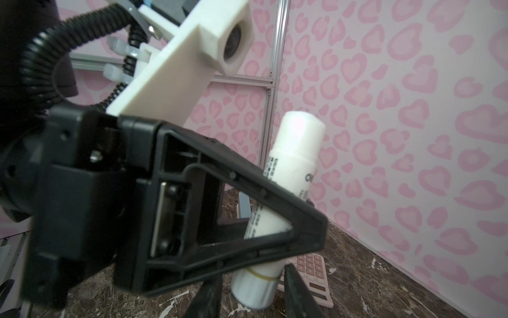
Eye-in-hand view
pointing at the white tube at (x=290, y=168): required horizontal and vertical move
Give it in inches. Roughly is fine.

1 inch right, then 2 inches up

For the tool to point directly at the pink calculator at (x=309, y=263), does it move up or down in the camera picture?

down

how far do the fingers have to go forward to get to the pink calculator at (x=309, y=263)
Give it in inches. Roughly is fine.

9 inches

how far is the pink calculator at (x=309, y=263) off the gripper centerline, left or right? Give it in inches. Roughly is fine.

6 inches right

